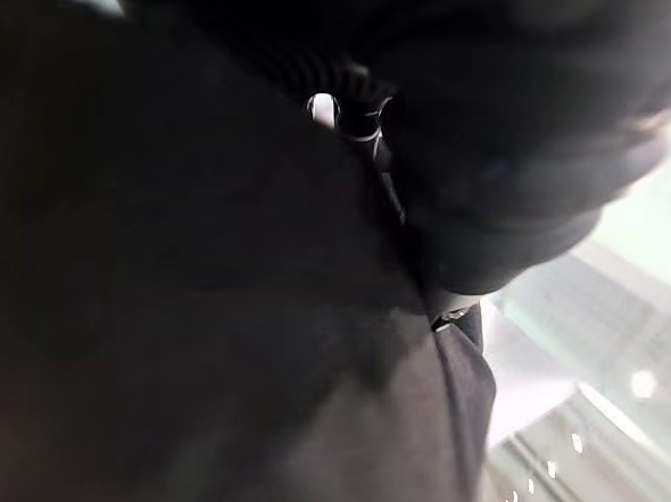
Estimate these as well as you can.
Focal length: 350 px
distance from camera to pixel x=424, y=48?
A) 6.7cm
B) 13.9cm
A
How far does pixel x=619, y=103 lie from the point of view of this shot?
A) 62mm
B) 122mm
A
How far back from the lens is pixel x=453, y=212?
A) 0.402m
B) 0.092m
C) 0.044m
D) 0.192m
B
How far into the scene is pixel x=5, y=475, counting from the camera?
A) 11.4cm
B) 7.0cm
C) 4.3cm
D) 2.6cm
A
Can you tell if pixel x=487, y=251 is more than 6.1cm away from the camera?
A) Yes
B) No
A
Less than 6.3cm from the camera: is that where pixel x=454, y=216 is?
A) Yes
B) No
B
